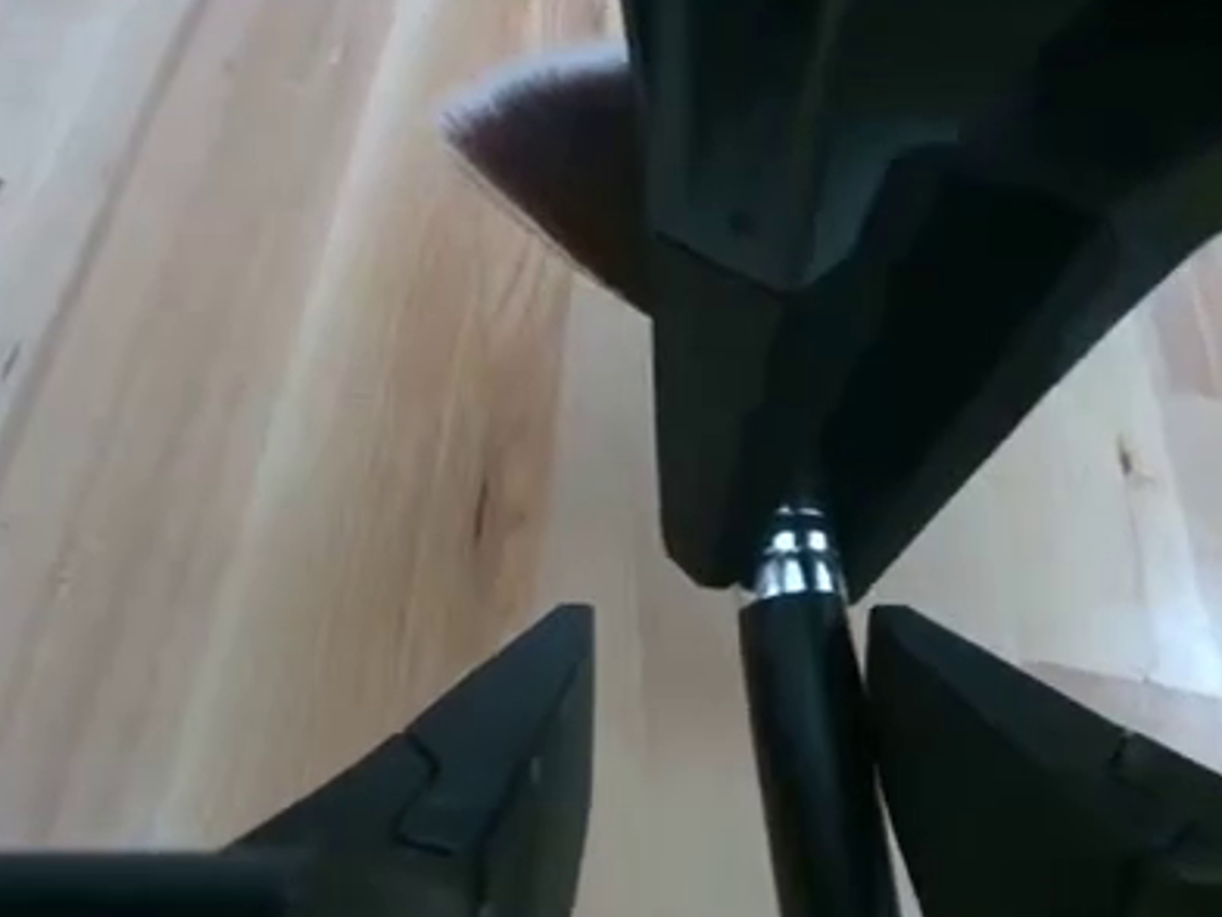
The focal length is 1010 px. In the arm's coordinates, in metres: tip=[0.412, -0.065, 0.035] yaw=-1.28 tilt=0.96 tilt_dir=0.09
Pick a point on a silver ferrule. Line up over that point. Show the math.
Silver ferrule: at (796, 559)
Spot straight below the gripper: (739, 657)
Gap right in the image ≈ 0.004 m
Gap up in the image ≈ 0.009 m
Image right, in the arm's axes = (cos(yaw), sin(yaw)) = (cos(-1.28), sin(-1.28)) = (0.287, -0.958)
Image up, in the arm's axes = (-sin(yaw), cos(yaw)) = (0.958, 0.287)
Move = gap right × image right + gap up × image up = 0.004 × (0.287, -0.958) + 0.009 × (0.958, 0.287) = (0.010, -0.001) m
Goal = tip + move = (0.412, -0.065) + (0.010, -0.001) = (0.422, -0.066) m
Length of the move = √(0.010² + (-0.001)²) = 0.010 m
Lined up before moving (within 0.02 m)? 0.010 < 0.02, so yes
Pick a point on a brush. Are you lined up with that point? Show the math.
Brush: at (537, 126)
Spot straight below the gripper: (739, 657)
Gap right in the image ≈ -0.030 m
Gap up in the image ≈ 0.049 m
Image right, in the arm's axes = (cos(yaw), sin(yaw)) = (cos(-1.28), sin(-1.28)) = (0.287, -0.958)
Image up, in the arm's axes = (-sin(yaw), cos(yaw)) = (0.958, 0.287)
Move = gap right × image right + gap up × image up = -0.030 × (0.287, -0.958) + 0.049 × (0.958, 0.287) = (0.038, 0.043) m
Goal = tip + move = (0.412, -0.065) + (0.038, 0.043) = (0.450, -0.022) m
Length of the move = √(0.038² + 0.043²) = 0.057 m
Lined up (within 0.02 m)? 0.057 ≥ 0.02, so no
